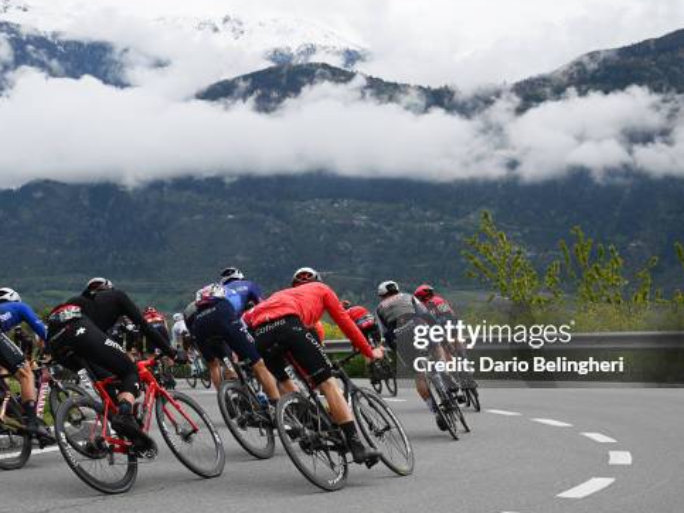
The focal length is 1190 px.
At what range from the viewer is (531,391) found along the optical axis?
20284 mm

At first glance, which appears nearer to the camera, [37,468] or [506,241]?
[37,468]

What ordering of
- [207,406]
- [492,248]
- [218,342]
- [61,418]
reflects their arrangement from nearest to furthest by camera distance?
[61,418] < [218,342] < [207,406] < [492,248]

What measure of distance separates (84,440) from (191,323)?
3872 mm

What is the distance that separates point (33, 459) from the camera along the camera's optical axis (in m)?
11.1

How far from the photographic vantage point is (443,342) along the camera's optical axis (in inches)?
572

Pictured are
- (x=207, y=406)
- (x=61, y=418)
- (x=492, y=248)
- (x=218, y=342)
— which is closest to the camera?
(x=61, y=418)

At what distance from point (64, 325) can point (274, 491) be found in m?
2.08

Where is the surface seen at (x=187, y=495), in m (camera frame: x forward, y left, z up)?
(8.50, 1.10, -1.70)

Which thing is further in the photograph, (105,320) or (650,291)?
(650,291)

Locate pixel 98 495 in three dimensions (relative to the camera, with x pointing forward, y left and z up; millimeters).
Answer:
(8603, 1761, -1726)

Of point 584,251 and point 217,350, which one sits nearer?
point 217,350

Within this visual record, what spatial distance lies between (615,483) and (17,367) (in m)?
5.40

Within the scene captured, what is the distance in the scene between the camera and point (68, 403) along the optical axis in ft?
28.6

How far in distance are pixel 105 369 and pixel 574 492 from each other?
3634 millimetres

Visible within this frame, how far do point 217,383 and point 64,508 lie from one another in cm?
451

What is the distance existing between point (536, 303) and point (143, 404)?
2408cm

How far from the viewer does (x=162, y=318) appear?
22.6m

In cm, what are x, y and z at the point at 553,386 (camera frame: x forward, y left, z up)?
(2242, -395, -243)

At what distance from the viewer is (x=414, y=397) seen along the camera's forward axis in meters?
19.9

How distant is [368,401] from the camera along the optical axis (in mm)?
9380

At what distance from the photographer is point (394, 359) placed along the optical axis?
924 inches

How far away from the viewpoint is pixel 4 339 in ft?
35.4
